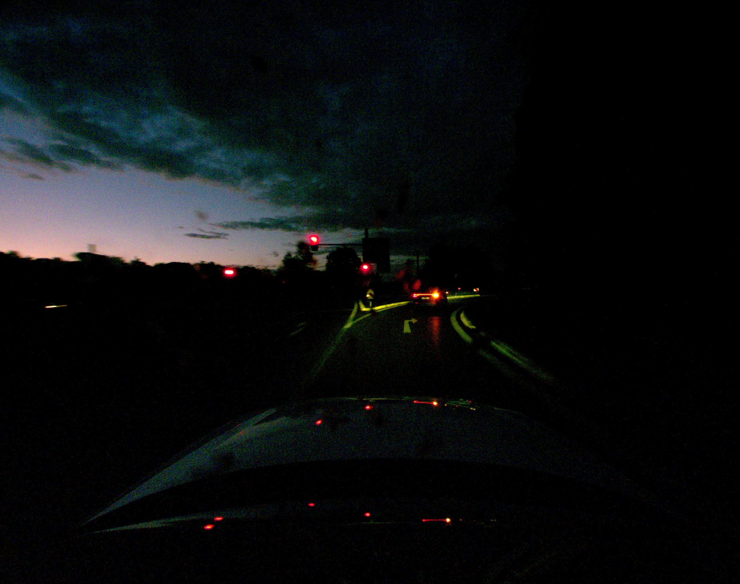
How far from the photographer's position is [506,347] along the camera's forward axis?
21.9ft

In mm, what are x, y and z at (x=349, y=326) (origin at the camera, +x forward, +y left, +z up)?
(11770, 1116, -1500)

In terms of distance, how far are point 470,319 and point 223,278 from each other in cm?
5699

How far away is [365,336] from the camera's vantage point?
910 centimetres

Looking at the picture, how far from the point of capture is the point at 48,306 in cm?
3022

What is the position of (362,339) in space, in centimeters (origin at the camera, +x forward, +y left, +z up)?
(859, 39, -151)

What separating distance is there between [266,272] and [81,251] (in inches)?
1294

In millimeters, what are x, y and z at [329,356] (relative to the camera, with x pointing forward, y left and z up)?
(6524, 1078, -1546)

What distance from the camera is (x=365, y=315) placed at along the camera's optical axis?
15979 mm

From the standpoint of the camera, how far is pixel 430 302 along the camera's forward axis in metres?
17.1

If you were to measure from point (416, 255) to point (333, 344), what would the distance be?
39.9 meters

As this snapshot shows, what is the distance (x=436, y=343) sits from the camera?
25.8ft

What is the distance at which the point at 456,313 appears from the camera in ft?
53.5

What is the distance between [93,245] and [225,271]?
29.1 m

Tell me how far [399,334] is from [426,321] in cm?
361

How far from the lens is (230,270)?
59927 millimetres

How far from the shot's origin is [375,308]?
788 inches
